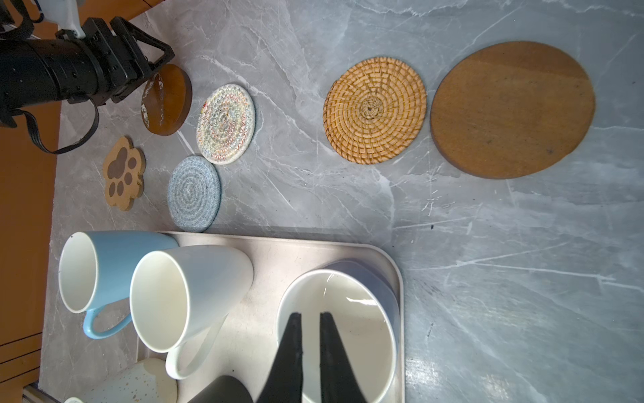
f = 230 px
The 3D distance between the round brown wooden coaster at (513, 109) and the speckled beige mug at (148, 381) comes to 0.492 m.
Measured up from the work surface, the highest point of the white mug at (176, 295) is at 0.107 m.
